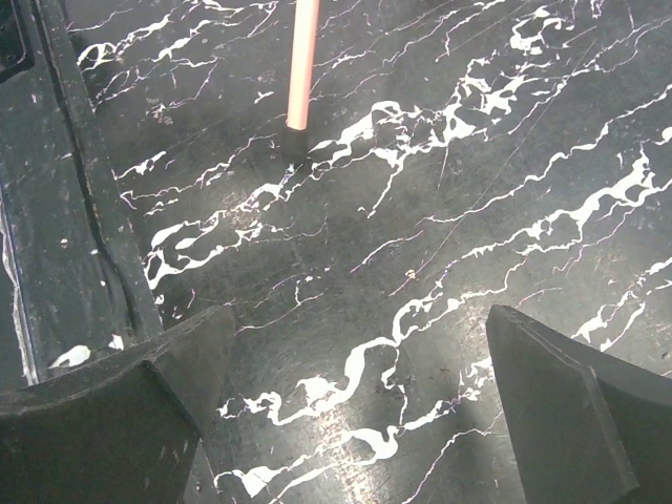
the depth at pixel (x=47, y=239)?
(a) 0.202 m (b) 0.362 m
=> b
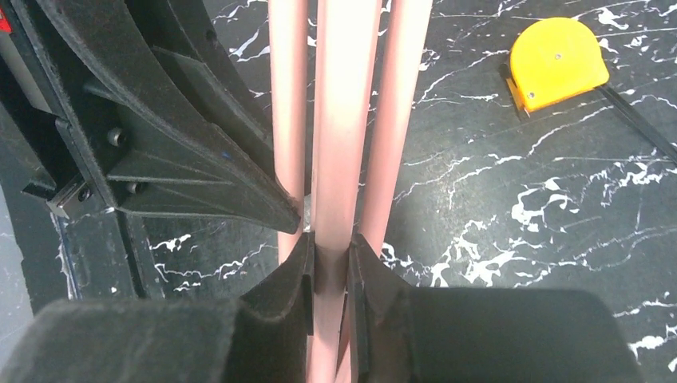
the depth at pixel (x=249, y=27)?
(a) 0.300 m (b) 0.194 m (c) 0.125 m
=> a
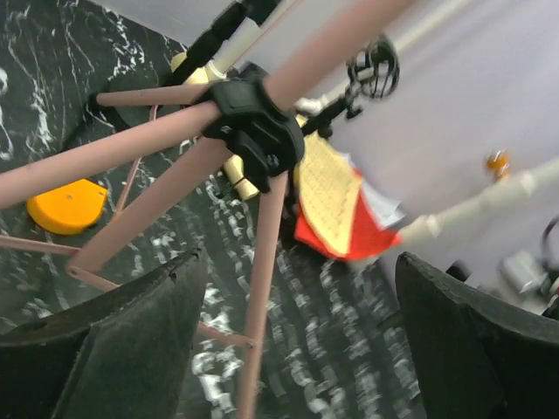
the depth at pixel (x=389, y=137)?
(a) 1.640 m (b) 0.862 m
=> b
